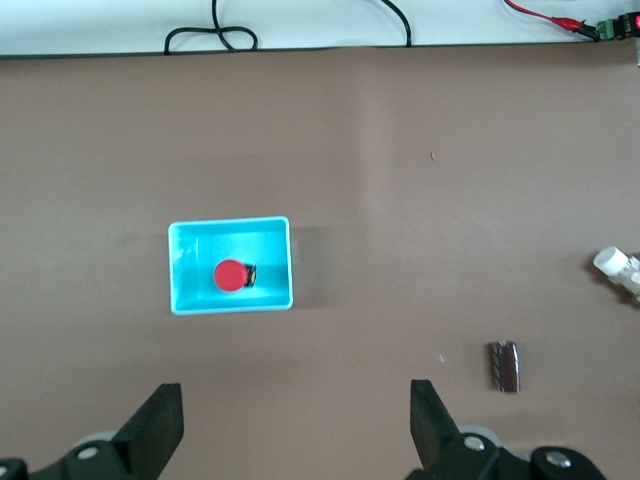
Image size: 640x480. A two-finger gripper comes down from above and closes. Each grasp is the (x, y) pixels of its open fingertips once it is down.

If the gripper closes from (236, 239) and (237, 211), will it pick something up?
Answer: Yes

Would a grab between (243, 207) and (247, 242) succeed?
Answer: Yes

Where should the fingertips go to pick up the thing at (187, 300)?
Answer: [[234, 214], [235, 235]]

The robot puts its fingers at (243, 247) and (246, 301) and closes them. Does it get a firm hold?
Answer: Yes

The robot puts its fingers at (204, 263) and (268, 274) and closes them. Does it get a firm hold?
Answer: Yes

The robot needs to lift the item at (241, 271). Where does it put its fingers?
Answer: [[233, 250], [237, 299]]

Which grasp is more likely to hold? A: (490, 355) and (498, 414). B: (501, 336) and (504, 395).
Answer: B

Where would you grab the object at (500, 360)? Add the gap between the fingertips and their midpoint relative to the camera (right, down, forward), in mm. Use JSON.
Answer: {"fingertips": [[487, 367], [521, 364]], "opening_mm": 46, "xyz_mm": [242, 162, 512]}

